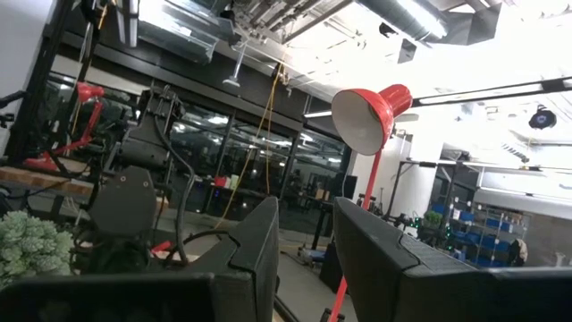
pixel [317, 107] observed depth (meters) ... 5.36
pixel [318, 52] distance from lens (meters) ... 4.00
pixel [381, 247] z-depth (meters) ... 0.07
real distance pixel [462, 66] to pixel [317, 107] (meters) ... 2.54
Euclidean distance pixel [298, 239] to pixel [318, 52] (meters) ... 3.11
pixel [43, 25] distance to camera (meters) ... 3.03
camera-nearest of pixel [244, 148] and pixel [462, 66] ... pixel [462, 66]
